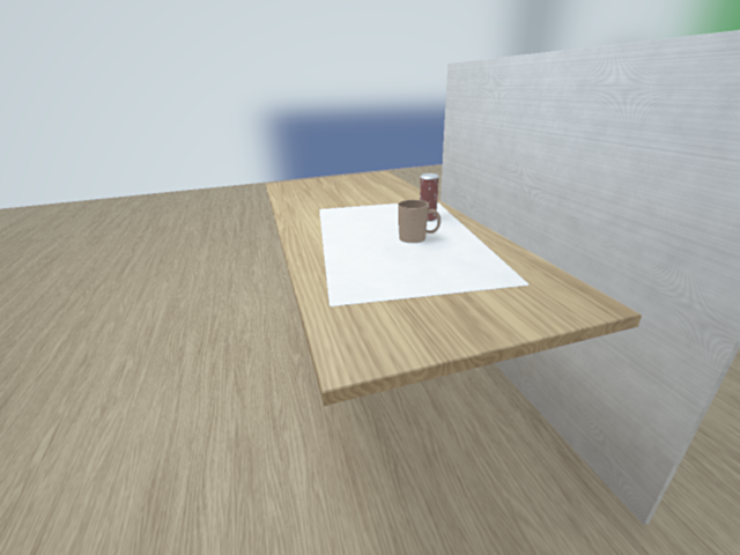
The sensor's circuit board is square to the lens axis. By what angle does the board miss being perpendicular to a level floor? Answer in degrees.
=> 27 degrees
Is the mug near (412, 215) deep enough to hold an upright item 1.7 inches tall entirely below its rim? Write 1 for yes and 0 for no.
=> 1
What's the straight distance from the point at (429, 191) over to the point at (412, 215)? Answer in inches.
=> 7.1 inches
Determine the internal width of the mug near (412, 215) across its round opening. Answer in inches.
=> 2.9 inches
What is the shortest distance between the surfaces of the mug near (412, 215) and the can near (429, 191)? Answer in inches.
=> 3.9 inches
